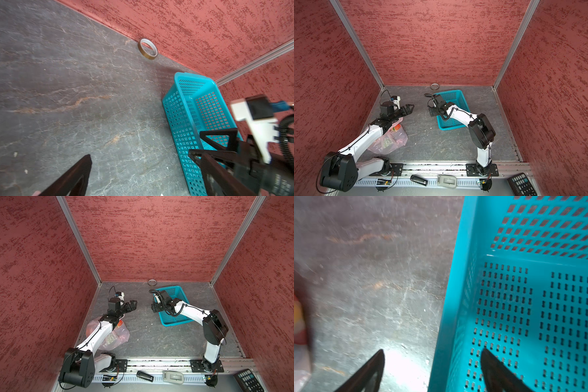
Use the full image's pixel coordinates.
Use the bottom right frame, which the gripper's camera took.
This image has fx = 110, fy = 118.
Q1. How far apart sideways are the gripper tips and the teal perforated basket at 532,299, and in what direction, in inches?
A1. 6.3 in right

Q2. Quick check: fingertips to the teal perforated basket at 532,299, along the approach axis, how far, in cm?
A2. Around 8.7 cm

